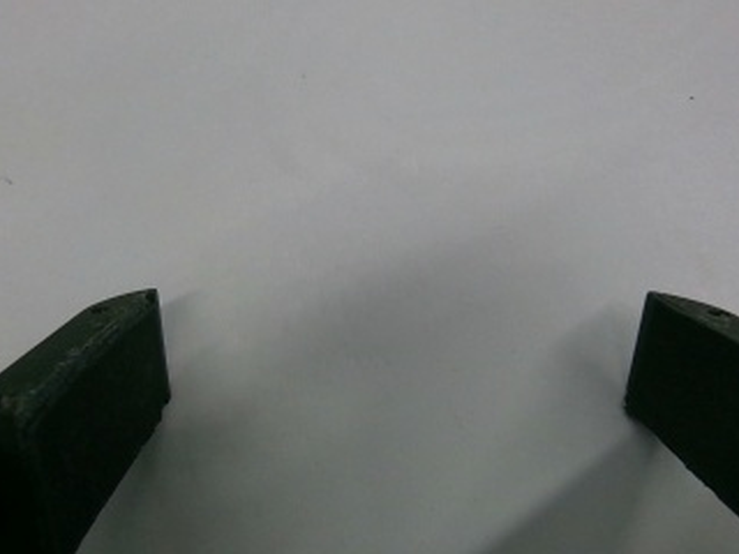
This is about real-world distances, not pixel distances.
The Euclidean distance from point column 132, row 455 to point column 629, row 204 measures 0.12 m.
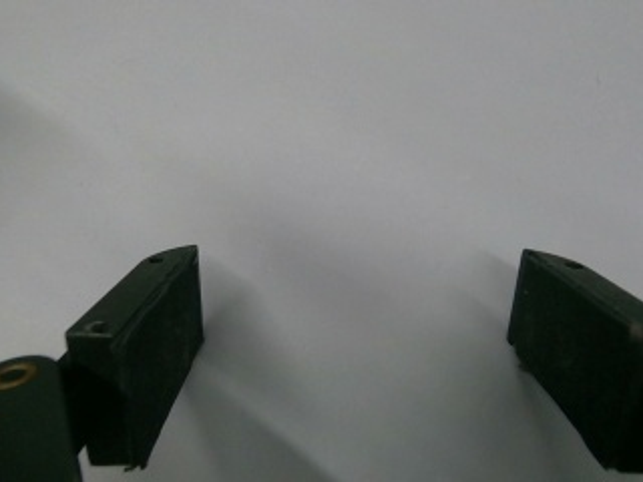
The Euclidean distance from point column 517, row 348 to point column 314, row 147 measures 0.08 m.
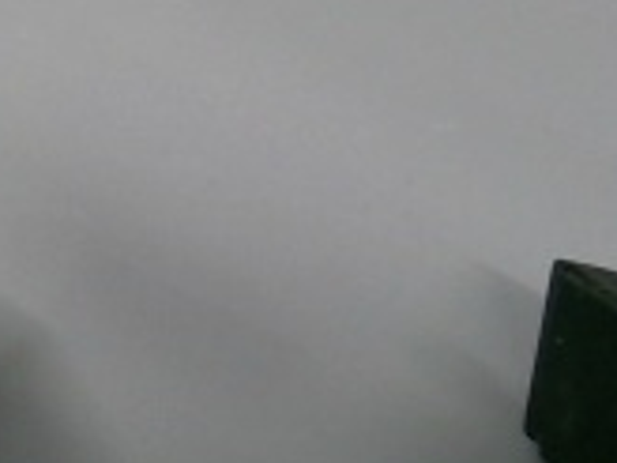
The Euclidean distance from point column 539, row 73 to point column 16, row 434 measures 0.10 m.
